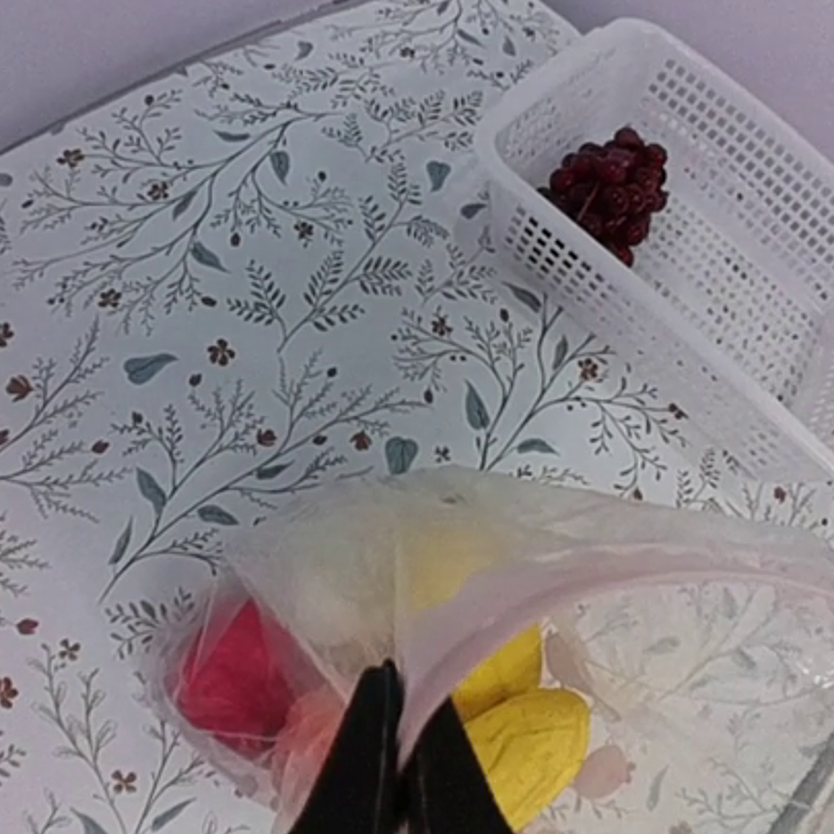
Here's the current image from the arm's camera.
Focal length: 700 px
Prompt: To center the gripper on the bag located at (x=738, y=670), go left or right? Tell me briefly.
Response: Right, that's it.

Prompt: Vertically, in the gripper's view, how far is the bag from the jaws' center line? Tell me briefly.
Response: A correction of 24.5 cm down.

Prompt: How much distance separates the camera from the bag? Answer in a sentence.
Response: It's about 35.5 cm away.

